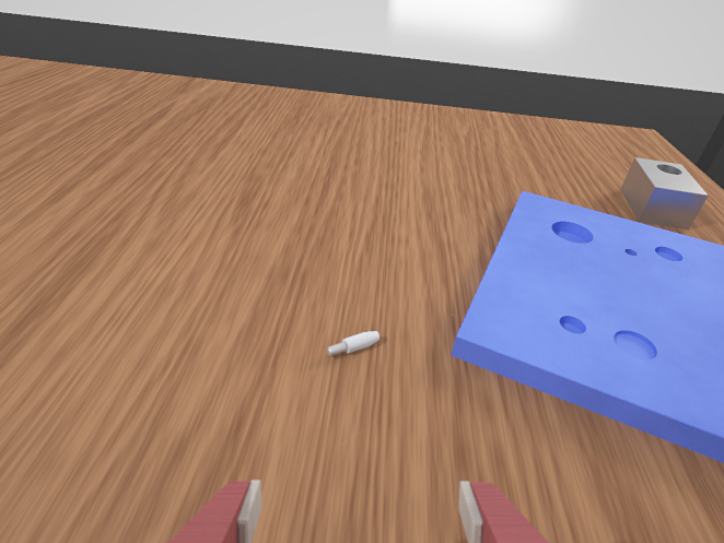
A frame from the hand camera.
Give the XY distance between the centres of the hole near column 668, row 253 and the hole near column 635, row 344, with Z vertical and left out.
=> 125 millimeters
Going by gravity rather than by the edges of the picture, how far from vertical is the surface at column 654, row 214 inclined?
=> 0°
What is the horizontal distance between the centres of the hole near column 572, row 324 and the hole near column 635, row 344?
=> 35 millimeters
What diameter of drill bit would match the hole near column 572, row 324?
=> 16 millimeters
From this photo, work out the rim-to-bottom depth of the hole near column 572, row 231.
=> 10 millimeters
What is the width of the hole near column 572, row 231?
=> 32 millimeters
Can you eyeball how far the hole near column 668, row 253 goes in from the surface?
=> 5 millimeters
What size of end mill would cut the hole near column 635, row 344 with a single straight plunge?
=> 24 millimeters
